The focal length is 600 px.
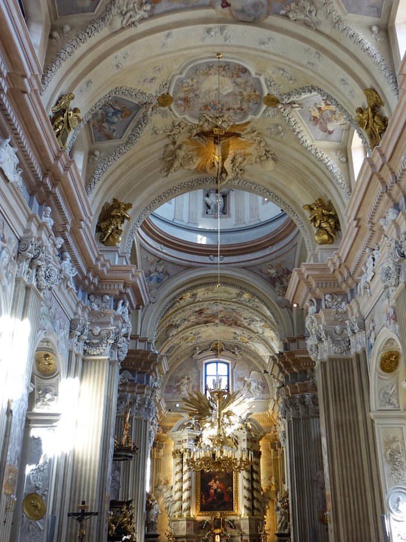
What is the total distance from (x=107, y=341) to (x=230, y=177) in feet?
19.2

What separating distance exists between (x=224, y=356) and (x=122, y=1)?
2443 cm

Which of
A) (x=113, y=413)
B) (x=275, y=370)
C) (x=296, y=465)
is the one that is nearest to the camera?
(x=113, y=413)

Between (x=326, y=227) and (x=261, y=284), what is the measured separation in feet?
28.8

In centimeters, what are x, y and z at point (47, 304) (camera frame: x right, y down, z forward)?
(-299, 65, 1156)

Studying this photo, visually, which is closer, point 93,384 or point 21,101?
point 21,101

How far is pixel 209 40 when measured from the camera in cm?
1309

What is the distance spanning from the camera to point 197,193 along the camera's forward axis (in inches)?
1045

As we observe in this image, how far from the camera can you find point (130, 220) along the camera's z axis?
16.1 metres

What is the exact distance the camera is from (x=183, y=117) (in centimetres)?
1517

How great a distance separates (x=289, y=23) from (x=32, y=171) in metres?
6.09

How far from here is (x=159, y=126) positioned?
50.5 ft

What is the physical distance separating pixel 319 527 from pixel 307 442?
2766mm

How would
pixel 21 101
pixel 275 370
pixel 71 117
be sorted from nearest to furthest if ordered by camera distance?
pixel 21 101 → pixel 71 117 → pixel 275 370

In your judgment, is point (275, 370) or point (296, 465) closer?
point (296, 465)

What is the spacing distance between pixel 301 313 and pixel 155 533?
1324cm

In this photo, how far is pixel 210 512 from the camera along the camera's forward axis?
29.8 meters

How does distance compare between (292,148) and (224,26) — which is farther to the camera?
(292,148)

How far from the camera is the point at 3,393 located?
908 centimetres

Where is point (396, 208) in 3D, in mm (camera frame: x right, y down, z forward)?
(3448, -1107, 10618)

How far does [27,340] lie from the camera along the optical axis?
1008cm

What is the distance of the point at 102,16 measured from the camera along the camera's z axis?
1177 centimetres

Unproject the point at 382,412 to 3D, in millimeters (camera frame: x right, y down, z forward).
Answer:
(3810, 3006, 12486)
